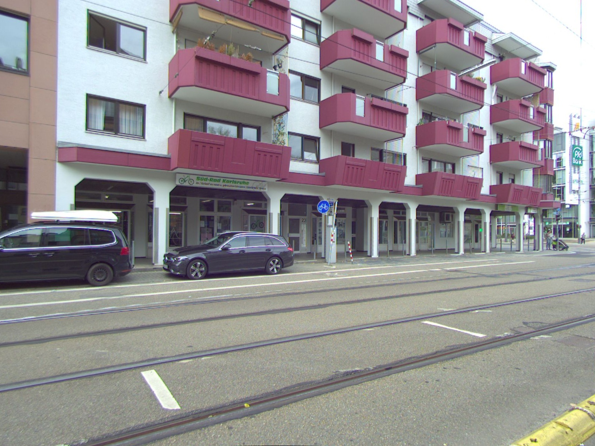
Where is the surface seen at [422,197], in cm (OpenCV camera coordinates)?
(760, -152, 2273)

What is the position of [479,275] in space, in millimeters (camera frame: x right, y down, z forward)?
(5845, 1635, 12042)

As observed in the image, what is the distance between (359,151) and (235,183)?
7.59 meters

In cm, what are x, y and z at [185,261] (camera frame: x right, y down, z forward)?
(-352, 115, 1128)

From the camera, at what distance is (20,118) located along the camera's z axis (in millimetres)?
10968

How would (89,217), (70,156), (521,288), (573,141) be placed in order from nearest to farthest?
(521,288) → (89,217) → (70,156) → (573,141)

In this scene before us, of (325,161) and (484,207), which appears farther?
(484,207)

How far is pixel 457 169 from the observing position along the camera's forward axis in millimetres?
24851

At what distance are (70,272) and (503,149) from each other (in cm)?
2692

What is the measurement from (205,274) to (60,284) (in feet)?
13.5

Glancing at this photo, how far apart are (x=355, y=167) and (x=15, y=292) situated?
45.2 feet

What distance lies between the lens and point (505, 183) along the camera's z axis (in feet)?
85.4

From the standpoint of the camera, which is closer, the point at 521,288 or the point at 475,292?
the point at 475,292

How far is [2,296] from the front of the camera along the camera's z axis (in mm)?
7677

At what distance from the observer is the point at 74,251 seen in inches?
380

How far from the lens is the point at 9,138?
1085 centimetres

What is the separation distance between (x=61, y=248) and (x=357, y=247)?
19115 mm

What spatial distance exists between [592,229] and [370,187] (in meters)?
76.0

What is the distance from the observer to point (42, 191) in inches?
444

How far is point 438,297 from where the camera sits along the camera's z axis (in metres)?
8.08

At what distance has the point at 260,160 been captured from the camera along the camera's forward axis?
14495 mm

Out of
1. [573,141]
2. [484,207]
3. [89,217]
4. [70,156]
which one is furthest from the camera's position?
[573,141]

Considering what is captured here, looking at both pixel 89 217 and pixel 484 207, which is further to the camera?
pixel 484 207
